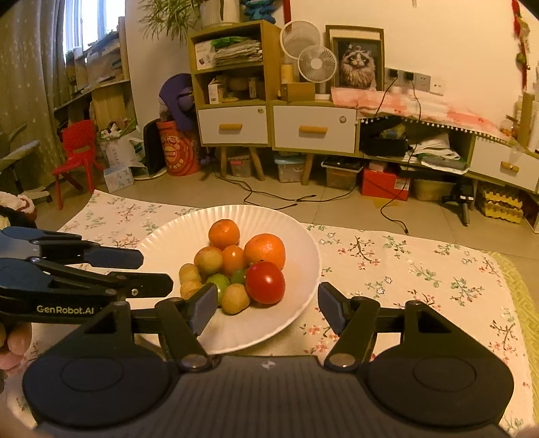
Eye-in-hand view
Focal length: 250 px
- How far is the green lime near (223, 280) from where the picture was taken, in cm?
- Roughly 23.9 cm
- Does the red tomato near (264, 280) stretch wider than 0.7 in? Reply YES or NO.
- YES
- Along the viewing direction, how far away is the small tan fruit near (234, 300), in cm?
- Roughly 21.1 cm
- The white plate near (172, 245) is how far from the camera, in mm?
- Roughly 294 mm
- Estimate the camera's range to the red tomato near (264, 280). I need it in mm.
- Roughly 203 mm
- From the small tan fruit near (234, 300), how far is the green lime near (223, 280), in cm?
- Roughly 3.3 cm
